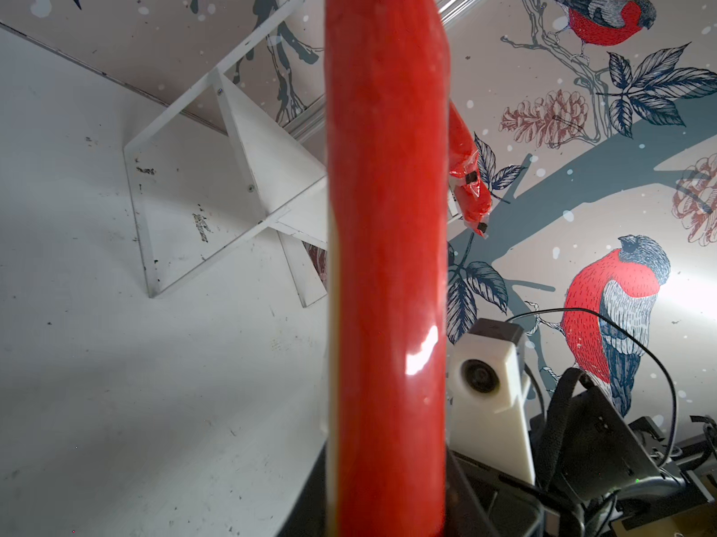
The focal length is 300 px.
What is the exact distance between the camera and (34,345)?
0.252 metres

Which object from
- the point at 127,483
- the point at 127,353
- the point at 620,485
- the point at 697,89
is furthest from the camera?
the point at 697,89

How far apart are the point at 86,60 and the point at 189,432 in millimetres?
491

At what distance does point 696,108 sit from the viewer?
515 mm

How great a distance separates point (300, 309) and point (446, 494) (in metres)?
0.542

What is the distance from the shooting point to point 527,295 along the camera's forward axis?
644 mm

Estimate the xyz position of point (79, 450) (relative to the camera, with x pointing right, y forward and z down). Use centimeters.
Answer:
(-20.4, 24.5, 12.5)

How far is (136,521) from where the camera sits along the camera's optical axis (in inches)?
9.92

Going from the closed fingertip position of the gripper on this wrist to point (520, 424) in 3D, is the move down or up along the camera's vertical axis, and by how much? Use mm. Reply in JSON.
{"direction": "down", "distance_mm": 32}

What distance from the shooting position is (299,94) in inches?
27.82

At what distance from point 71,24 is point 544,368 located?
95.5cm

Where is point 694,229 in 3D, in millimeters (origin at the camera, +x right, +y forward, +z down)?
(656, 533, -72)

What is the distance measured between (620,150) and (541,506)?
0.688 metres

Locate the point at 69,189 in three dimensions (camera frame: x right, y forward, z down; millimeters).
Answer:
(-291, 331, -75)

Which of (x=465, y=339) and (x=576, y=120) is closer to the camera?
(x=465, y=339)

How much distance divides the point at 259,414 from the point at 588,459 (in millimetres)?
349

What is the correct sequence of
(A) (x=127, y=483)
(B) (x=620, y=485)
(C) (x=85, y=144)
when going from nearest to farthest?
(B) (x=620, y=485) → (A) (x=127, y=483) → (C) (x=85, y=144)

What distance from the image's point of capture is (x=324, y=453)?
0.078m

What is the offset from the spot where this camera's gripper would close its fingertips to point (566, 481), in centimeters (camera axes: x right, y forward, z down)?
(14.0, 11.0, 9.2)

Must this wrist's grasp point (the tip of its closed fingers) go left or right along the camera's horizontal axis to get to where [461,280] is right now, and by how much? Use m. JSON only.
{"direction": "right", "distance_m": 0.235}

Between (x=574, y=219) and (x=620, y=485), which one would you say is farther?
(x=574, y=219)

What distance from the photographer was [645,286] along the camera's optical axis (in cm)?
56.9

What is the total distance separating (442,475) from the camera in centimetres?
6.0

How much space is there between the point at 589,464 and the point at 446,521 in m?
0.214

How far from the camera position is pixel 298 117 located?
2.518ft

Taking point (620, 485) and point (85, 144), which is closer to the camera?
point (620, 485)

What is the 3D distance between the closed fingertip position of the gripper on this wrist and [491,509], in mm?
100
